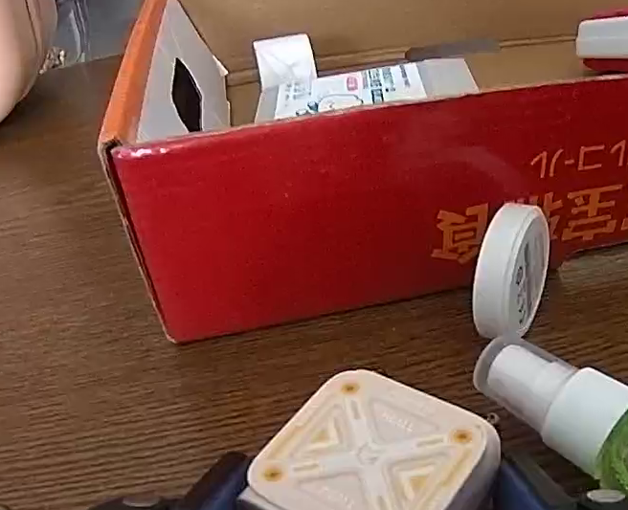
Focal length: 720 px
- Camera-to-red box @ (360, 230) range?
a) 21.0cm
b) 199.3cm
c) 44.5cm
d) 94.1cm
- a) 21.0cm
- What's the distance from my viewpoint to point (417, 300)?
a) 5.4cm
b) 11.2cm
c) 47.5cm
d) 23.1cm
- d) 23.1cm
- What distance is the plug adapter @ (370, 500) from the camera at?
a) 12.6cm
b) 26.4cm
- a) 12.6cm
- Find the difference in distance from the camera, point (529, 393) versus point (623, 481). Give it in cm.
- 2.3cm
- How much more remote from the camera is point (23, 316) than point (59, 471)?
a) 3.2cm
b) 6.4cm
- b) 6.4cm
- Which is nearer to us in this shot, point (77, 187) or point (401, 411)?
a) point (77, 187)
b) point (401, 411)
- b) point (401, 411)
- Distance, the red box @ (360, 230) to the plug adapter @ (370, 500)?
a) 6.8cm
b) 4.7cm
c) 9.9cm
- c) 9.9cm
